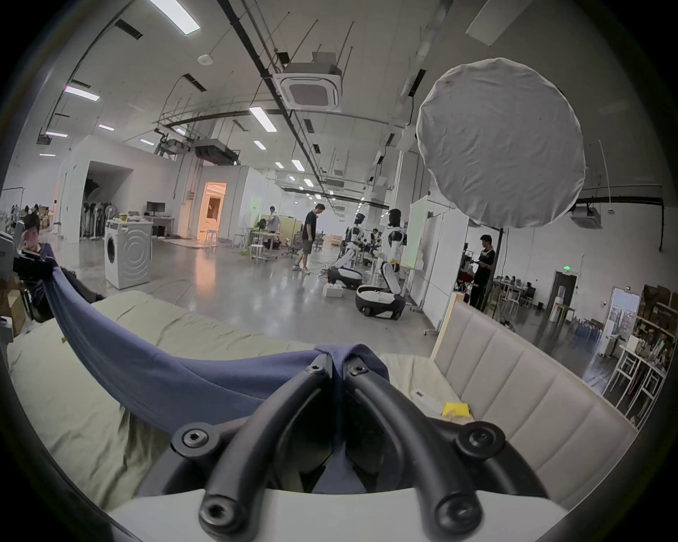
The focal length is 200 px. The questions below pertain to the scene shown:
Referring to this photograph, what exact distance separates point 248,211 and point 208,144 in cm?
285.1

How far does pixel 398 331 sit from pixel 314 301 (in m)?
1.328

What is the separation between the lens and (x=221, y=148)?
5.074 meters

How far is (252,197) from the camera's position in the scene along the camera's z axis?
6701 millimetres

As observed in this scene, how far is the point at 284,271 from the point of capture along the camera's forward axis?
458.7 centimetres

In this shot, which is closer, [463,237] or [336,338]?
[336,338]

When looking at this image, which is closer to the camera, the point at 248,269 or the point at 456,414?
the point at 456,414

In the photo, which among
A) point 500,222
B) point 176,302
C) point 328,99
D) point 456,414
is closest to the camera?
point 456,414

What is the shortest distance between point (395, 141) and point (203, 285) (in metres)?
6.643

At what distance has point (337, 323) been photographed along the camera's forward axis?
2.402 metres

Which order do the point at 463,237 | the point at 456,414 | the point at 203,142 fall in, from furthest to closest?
1. the point at 203,142
2. the point at 463,237
3. the point at 456,414

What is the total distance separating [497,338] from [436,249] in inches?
111.04

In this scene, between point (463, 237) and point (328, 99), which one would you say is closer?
point (463, 237)

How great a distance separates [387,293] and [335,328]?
101.5 centimetres

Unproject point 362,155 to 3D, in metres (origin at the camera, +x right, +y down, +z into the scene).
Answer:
(0.906, -4.449, 6.857)

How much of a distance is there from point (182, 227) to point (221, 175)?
2367 millimetres

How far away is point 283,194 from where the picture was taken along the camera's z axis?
7.085m

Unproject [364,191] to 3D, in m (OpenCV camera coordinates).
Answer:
(0.982, -3.051, 7.245)

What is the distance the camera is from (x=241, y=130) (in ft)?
17.796

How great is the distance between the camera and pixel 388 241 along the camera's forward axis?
266.4 centimetres

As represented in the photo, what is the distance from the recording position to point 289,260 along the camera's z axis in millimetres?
5730

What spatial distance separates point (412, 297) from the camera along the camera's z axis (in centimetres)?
384.8

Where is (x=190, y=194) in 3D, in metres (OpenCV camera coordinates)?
(-5.532, -2.842, 5.744)
